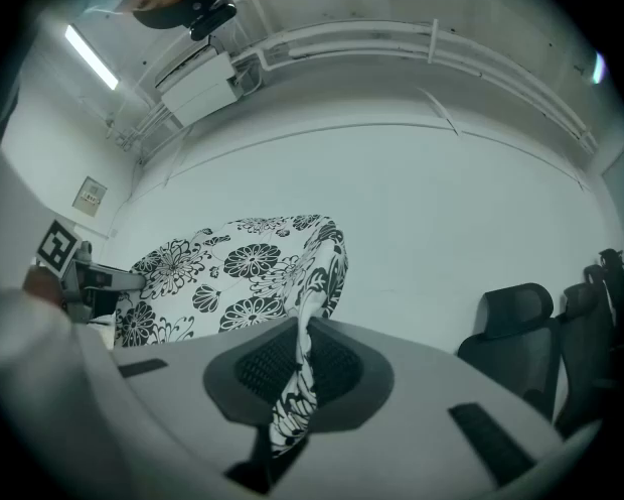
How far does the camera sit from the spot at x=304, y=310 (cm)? 10.0 cm
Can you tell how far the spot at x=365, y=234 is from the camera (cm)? 23.0 cm
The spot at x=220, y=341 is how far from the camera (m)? 0.066 m
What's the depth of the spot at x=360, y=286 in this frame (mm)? 208 mm
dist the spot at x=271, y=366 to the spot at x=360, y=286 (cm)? 16.4 cm
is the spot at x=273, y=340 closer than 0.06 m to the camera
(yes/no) no
